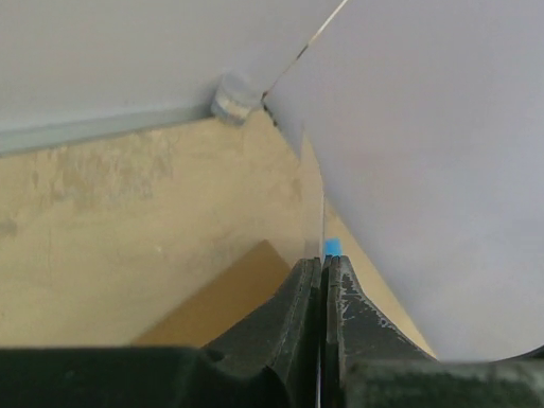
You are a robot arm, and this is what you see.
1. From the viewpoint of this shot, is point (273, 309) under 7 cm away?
Nope
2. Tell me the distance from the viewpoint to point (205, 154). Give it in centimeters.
61.5 cm
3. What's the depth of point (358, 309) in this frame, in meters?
0.095 m
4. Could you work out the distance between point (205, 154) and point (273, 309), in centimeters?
53.1 cm
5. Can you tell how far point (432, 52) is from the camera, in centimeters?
58.2 cm
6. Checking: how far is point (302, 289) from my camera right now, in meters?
0.111 m
